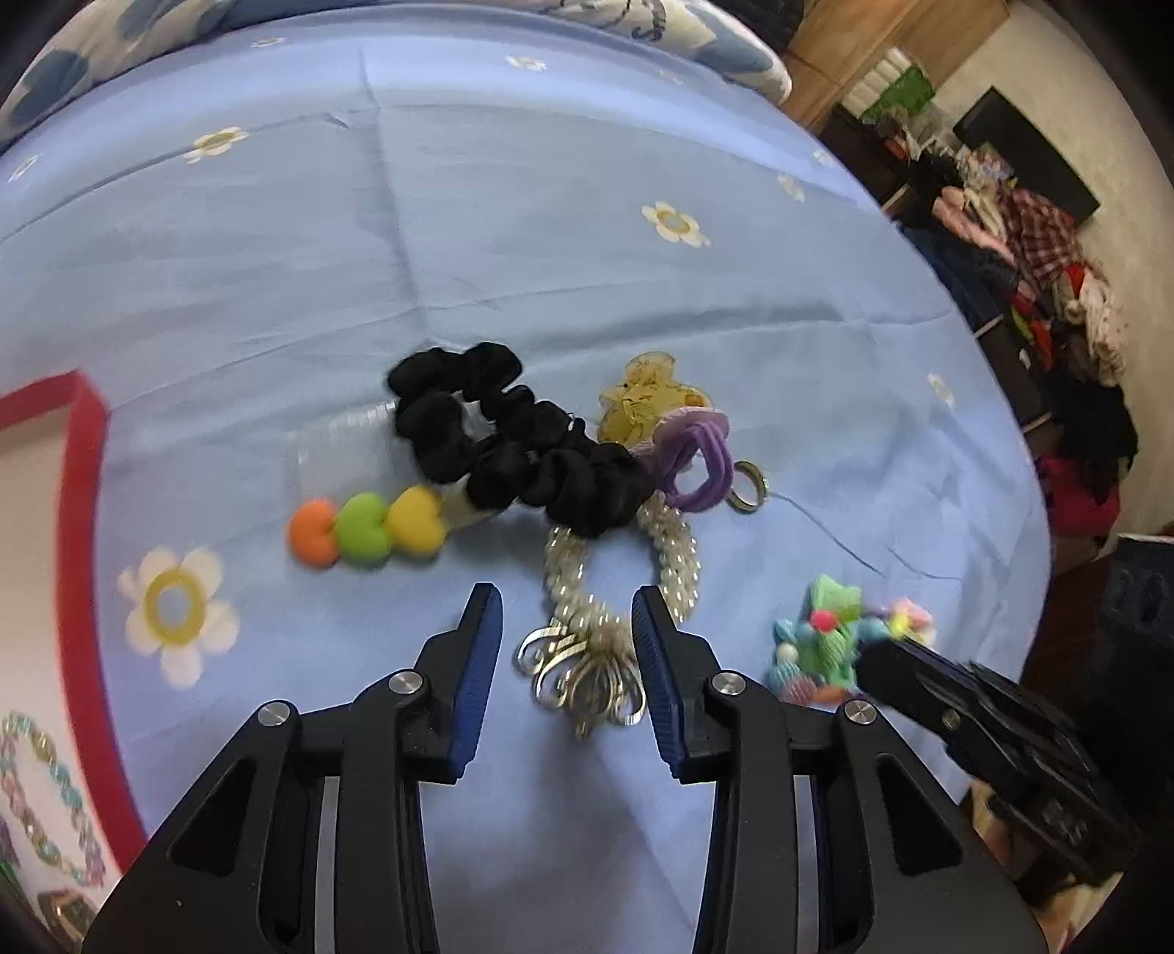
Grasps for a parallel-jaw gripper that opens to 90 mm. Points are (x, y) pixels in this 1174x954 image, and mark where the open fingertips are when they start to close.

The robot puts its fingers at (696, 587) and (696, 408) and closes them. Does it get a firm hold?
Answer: No

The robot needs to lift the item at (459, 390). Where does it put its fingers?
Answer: [[514, 564], [541, 374]]

